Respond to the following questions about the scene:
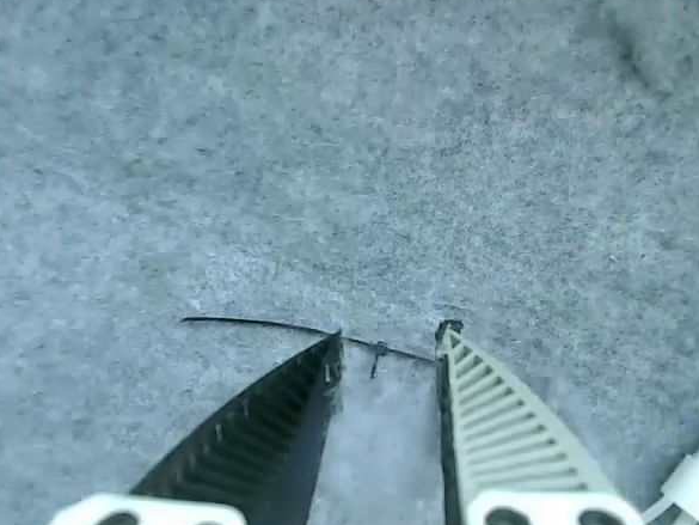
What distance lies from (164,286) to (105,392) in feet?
0.163

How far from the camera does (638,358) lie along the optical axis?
19.1 centimetres

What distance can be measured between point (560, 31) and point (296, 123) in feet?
0.312

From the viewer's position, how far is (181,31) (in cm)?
19.6

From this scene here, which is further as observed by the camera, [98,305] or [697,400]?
[98,305]

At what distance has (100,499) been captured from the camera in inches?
3.04

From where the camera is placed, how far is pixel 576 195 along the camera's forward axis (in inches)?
7.37

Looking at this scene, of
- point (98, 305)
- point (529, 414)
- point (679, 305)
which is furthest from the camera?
point (98, 305)

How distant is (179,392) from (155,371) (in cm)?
1.2

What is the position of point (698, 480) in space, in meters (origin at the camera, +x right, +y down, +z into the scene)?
(0.116, 0.072, 0.177)

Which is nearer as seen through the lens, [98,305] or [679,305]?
[679,305]

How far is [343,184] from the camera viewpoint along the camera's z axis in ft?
0.642

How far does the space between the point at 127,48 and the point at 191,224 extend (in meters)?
0.067

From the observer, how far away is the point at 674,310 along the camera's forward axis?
0.616ft

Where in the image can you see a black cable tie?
(262, 323)

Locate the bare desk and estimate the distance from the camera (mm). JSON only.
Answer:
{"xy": [336, 128], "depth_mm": 194}

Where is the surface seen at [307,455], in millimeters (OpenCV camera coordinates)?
(-9, 39, 110)

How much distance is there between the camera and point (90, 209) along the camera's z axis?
0.679 feet

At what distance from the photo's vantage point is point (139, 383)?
0.212 metres
